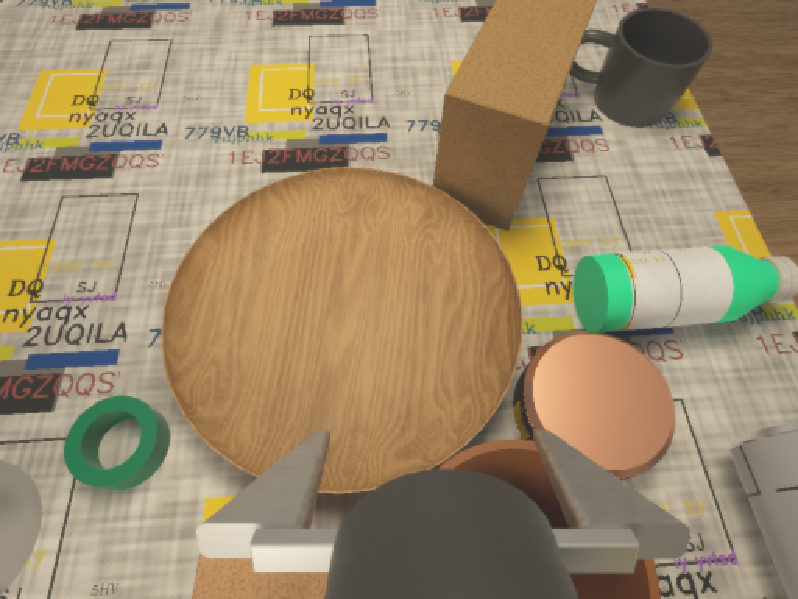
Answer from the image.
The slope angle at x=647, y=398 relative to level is 0 deg.
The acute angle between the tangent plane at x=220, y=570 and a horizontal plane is 0 deg.
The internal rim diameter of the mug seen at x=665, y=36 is 2.6 in.
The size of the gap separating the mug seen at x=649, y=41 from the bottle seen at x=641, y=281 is 5.5 in.
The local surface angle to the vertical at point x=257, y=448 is 60 deg.
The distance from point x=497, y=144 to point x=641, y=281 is 4.7 in.
